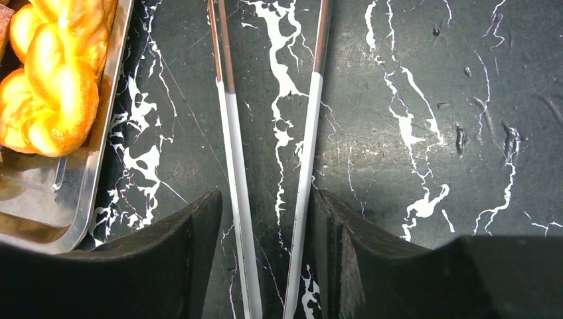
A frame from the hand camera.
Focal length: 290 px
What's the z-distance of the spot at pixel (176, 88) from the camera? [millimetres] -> The spot at pixel (176, 88) sits about 181 millimetres away.
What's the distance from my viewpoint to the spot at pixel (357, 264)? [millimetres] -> Maybe 69 millimetres.
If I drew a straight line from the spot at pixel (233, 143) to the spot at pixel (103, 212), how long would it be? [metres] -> Roughly 0.101 metres in a straight line.
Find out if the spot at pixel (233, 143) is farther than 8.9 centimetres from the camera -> yep
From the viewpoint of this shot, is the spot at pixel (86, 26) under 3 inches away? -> nope
